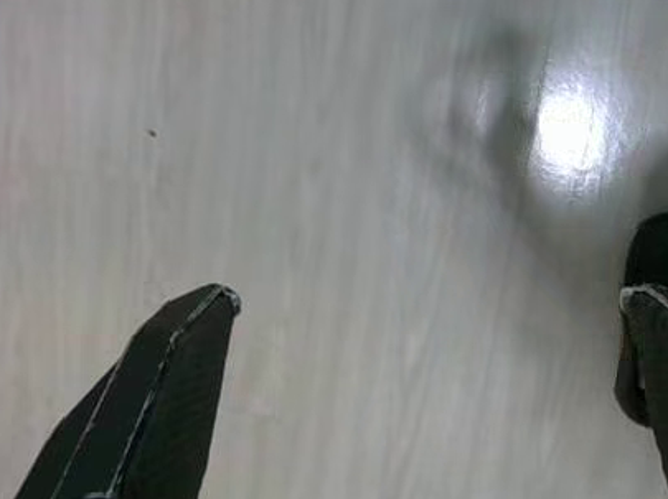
Query: How far from the camera would you say the floor located at (268, 137) is? Round it. Tell me briefly.
Result: Close to 73 cm.
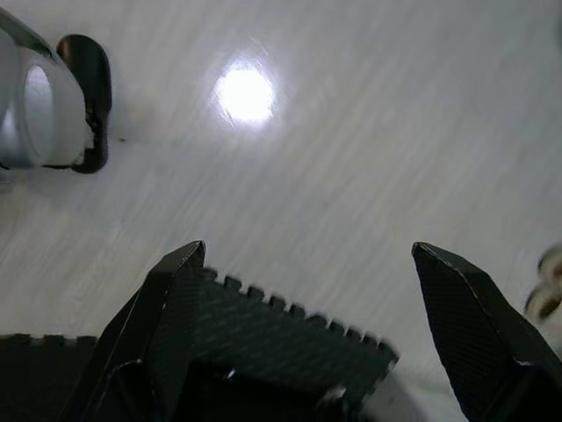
Query: How far from the camera would you say the point at (155, 186) is? Round it. Tell me briefly.
Result: Close to 60 cm.
